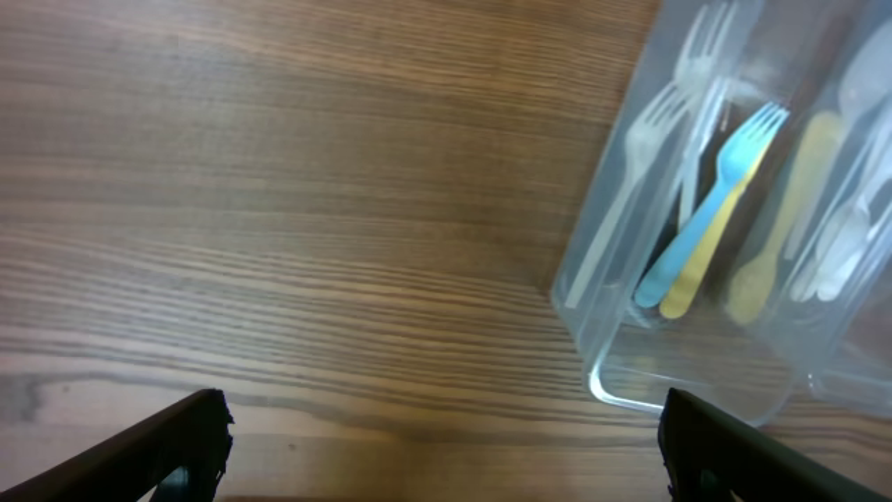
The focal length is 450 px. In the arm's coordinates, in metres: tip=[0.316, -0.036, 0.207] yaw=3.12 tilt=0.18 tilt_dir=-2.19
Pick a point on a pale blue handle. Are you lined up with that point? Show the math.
Pale blue handle: pixel (664, 272)
Spot straight below the gripper: (411, 203)
Gap right in the image ≈ 0.187 m
Gap up in the image ≈ -0.054 m
Image right, in the arm's axes = (cos(yaw), sin(yaw)) = (cos(3.12), sin(3.12)) = (-1.000, 0.022)
Image up, in the arm's axes = (-sin(yaw), cos(yaw)) = (-0.022, -1.000)
Move = gap right · image right + gap up · image up = 0.187 · (-1.000, 0.022) + (-0.054) · (-0.022, -1.000) = (-0.186, 0.058) m
New position = tip + move = (0.316, -0.036) + (-0.186, 0.058) = (0.130, 0.022) m
Length of the move = √((-0.186)² + 0.058²) = 0.195 m
Lined up (within 0.02 m)? 0.195 ≥ 0.02, so no
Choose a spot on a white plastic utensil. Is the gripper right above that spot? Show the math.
White plastic utensil: pixel (651, 127)
Spot straight below the gripper: (411, 203)
Gap right in the image ≈ 0.162 m
Gap up in the image ≈ 0.051 m
Image right, in the arm's axes = (cos(yaw), sin(yaw)) = (cos(3.12), sin(3.12)) = (-1.000, 0.022)
Image up, in the arm's axes = (-sin(yaw), cos(yaw)) = (-0.022, -1.000)
Move = gap right · image right + gap up · image up = 0.162 · (-1.000, 0.022) + 0.051 · (-0.022, -1.000) = (-0.163, -0.047) m
New position = tip + move = (0.316, -0.036) + (-0.163, -0.047) = (0.153, -0.083) m
Length of the move = √((-0.163)² + (-0.047)²) = 0.170 m
Lined up (within 0.02 m)? 0.170 ≥ 0.02, so no
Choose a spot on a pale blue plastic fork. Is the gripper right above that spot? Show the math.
Pale blue plastic fork: pixel (747, 144)
Spot straight below the gripper: (411, 203)
Gap right in the image ≈ 0.235 m
Gap up in the image ≈ 0.040 m
Image right, in the arm's axes = (cos(yaw), sin(yaw)) = (cos(3.12), sin(3.12)) = (-1.000, 0.022)
Image up, in the arm's axes = (-sin(yaw), cos(yaw)) = (-0.022, -1.000)
Move = gap right · image right + gap up · image up = 0.235 · (-1.000, 0.022) + 0.040 · (-0.022, -1.000) = (-0.236, -0.035) m
New position = tip + move = (0.316, -0.036) + (-0.236, -0.035) = (0.080, -0.071) m
Length of the move = √((-0.236)² + (-0.035)²) = 0.239 m
Lined up (within 0.02 m)? 0.239 ≥ 0.02, so no
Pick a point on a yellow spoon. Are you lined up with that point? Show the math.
Yellow spoon: pixel (750, 286)
Spot straight below the gripper: (411, 203)
Gap right in the image ≈ 0.264 m
Gap up in the image ≈ -0.069 m
Image right, in the arm's axes = (cos(yaw), sin(yaw)) = (cos(3.12), sin(3.12)) = (-1.000, 0.022)
Image up, in the arm's axes = (-sin(yaw), cos(yaw)) = (-0.022, -1.000)
Move = gap right · image right + gap up · image up = 0.264 · (-1.000, 0.022) + (-0.069) · (-0.022, -1.000) = (-0.262, 0.075) m
New position = tip + move = (0.316, -0.036) + (-0.262, 0.075) = (0.054, 0.039) m
Length of the move = √((-0.262)² + 0.075²) = 0.273 m
Lined up (within 0.02 m)? 0.273 ≥ 0.02, so no
